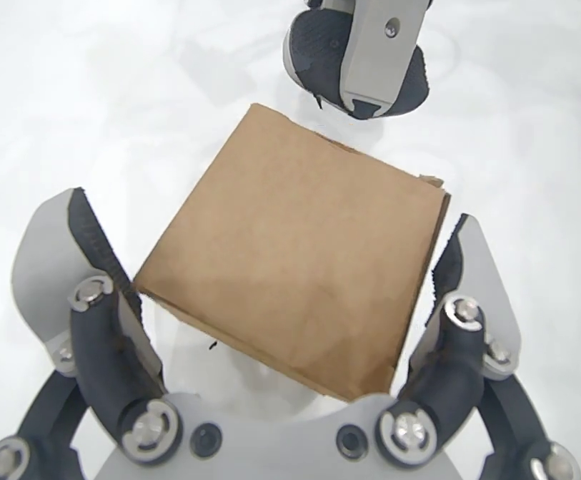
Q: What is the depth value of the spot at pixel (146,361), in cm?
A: 8.2cm
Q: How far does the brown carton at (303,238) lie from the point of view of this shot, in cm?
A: 10.7cm
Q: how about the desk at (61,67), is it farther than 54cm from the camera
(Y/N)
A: N
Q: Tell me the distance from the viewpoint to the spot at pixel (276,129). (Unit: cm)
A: 11.6cm
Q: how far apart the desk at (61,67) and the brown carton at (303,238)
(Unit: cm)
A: 23.2cm
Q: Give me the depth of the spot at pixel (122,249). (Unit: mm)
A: 182mm
